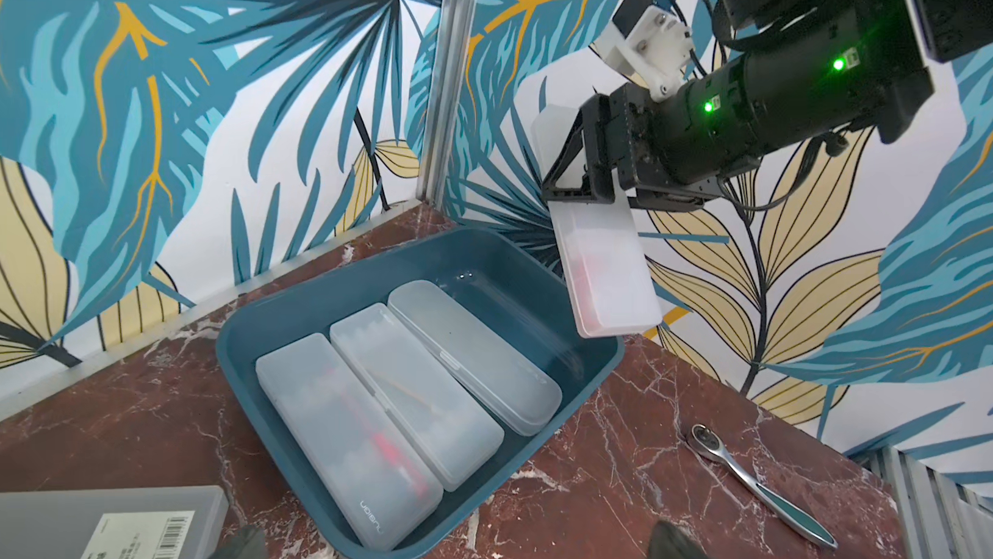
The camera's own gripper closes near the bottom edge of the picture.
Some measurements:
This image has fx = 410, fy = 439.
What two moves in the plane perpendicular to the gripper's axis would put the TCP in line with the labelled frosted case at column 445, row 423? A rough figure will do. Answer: left by 1 cm; down by 17 cm
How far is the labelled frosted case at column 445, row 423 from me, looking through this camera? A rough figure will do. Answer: approx. 37 cm
